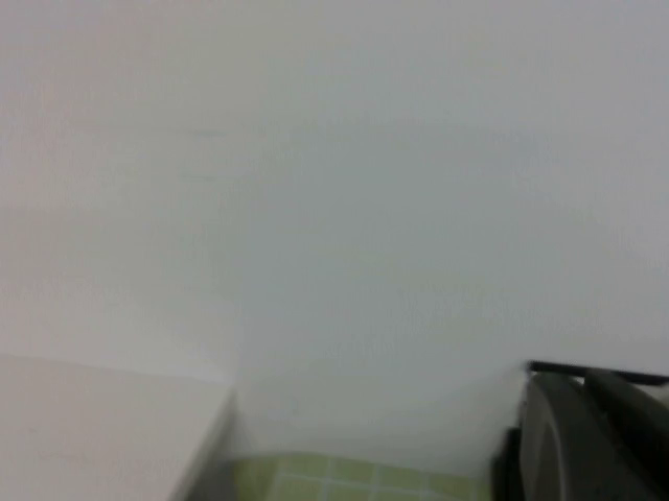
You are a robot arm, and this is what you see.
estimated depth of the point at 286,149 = 55 centimeters.
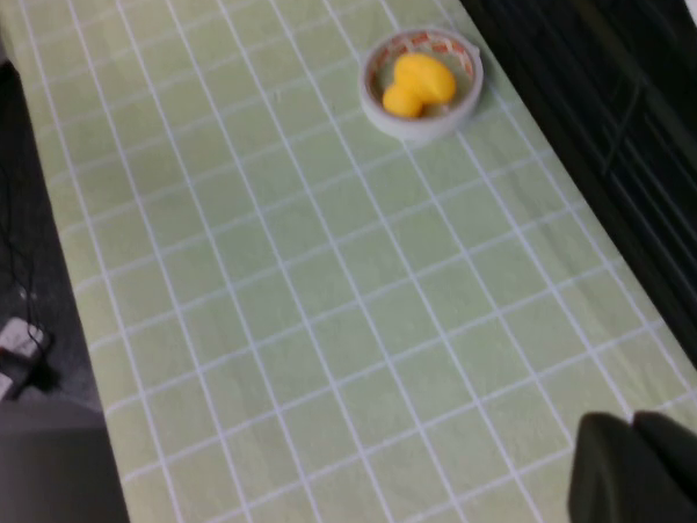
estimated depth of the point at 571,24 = 51 centimeters.
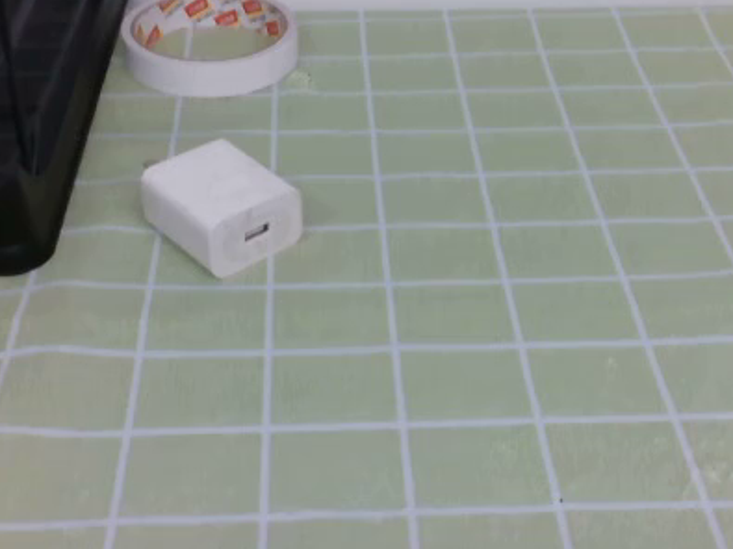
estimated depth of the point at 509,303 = 45 centimeters.
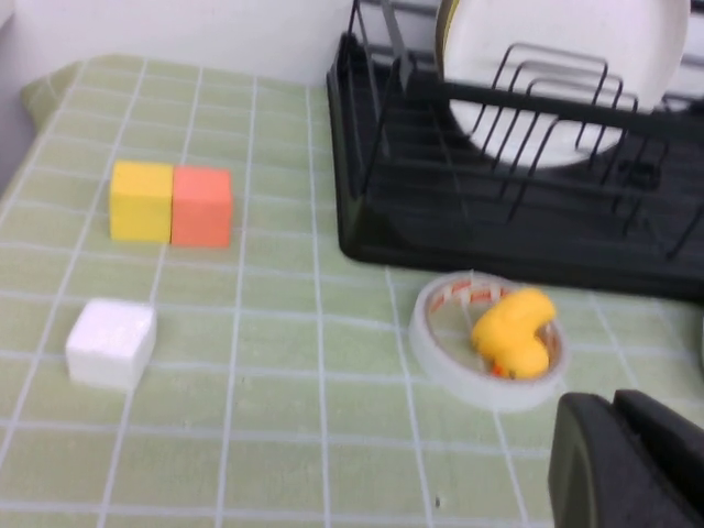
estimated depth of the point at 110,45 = 64 centimeters.
